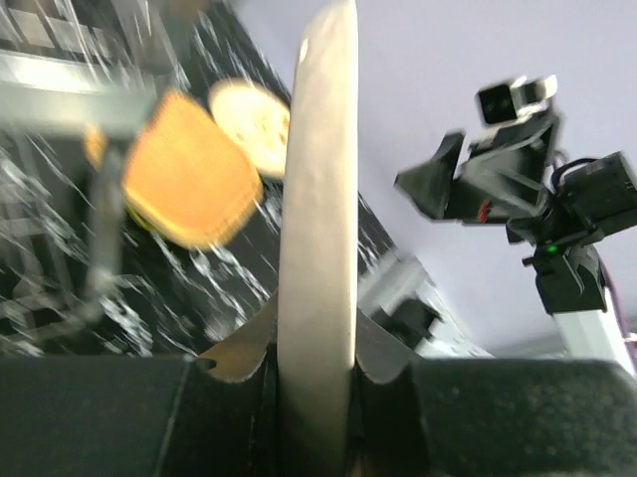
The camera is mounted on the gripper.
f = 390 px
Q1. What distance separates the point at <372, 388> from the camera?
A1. About 65 millimetres

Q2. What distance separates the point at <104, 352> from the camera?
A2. About 435 millimetres

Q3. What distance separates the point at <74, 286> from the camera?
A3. About 444 millimetres

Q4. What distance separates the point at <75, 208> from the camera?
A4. About 481 millimetres

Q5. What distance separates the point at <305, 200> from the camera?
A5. About 78 millimetres

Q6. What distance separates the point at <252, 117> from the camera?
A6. About 731 millimetres

